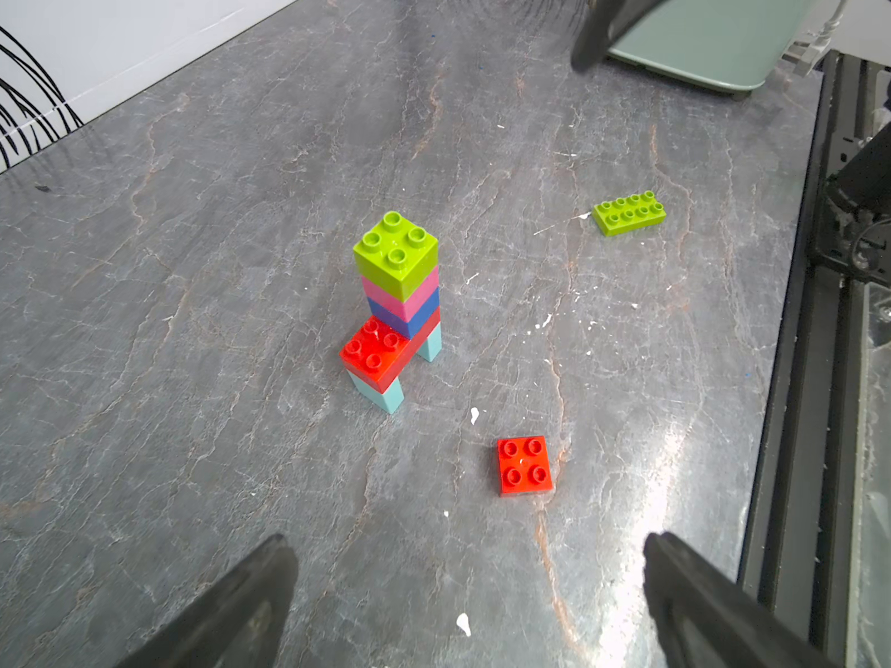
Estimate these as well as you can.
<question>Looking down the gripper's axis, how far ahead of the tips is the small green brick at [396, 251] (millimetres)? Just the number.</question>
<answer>122</answer>
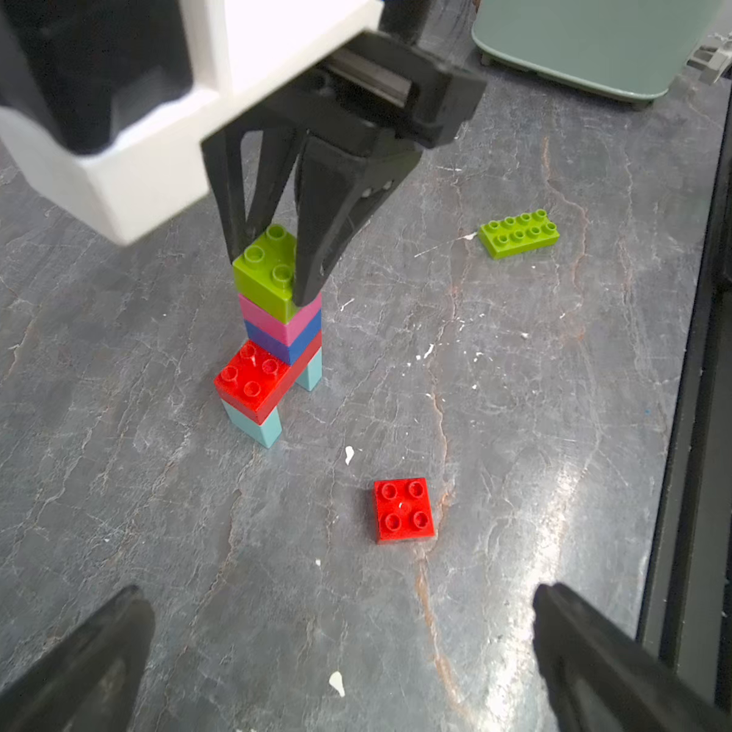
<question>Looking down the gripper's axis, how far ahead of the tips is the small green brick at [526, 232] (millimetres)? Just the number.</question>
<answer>308</answer>
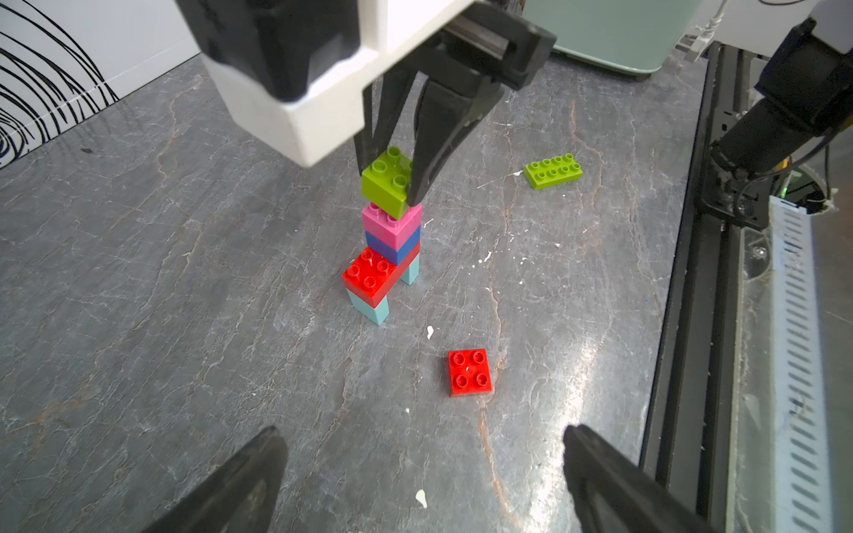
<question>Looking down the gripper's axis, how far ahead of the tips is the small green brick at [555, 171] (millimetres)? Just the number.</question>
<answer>303</answer>
